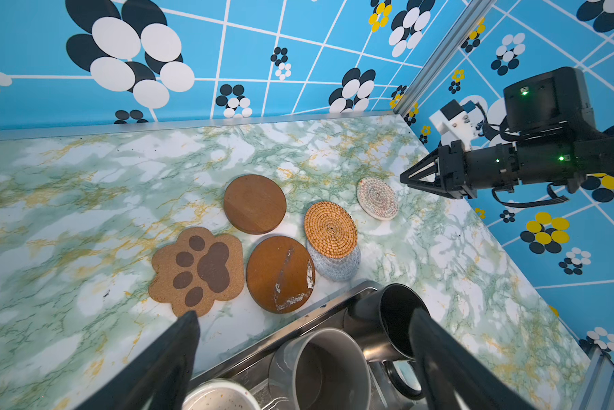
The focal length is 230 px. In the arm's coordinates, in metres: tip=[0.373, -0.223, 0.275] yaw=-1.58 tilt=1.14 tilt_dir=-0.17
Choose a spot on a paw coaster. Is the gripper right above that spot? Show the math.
Paw coaster: at (197, 272)
Going straight down, the gripper lands at: (235, 358)
Gap right in the image ≈ -0.067 m
Gap up in the image ≈ 0.093 m
Image right, in the arm's axes = (cos(yaw), sin(yaw)) = (cos(-1.58), sin(-1.58)) = (-0.009, -1.000)
Image up, in the arm's axes = (-sin(yaw), cos(yaw)) = (1.000, -0.009)
Move = gap right · image right + gap up · image up = -0.067 · (-0.009, -1.000) + 0.093 · (1.000, -0.009) = (0.094, 0.066) m
Goal = tip + move = (0.373, -0.223) + (0.094, 0.066) = (0.467, -0.157) m
Length of the move = √(0.094² + 0.066²) = 0.115 m
Lined up (within 0.02 m)? 0.115 ≥ 0.02, so no
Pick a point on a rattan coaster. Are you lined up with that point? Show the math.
Rattan coaster: at (330, 229)
Going straight down, the gripper lands at: (235, 358)
Gap right in the image ≈ 0.143 m
Gap up in the image ≈ 0.186 m
Image right, in the arm's axes = (cos(yaw), sin(yaw)) = (cos(-1.58), sin(-1.58)) = (-0.009, -1.000)
Image up, in the arm's axes = (-sin(yaw), cos(yaw)) = (1.000, -0.009)
Move = gap right · image right + gap up · image up = 0.143 · (-0.009, -1.000) + 0.186 · (1.000, -0.009) = (0.185, -0.145) m
Goal = tip + move = (0.373, -0.223) + (0.185, -0.145) = (0.558, -0.368) m
Length of the move = √(0.185² + (-0.145)²) = 0.235 m
Lined up (within 0.02 m)? 0.235 ≥ 0.02, so no
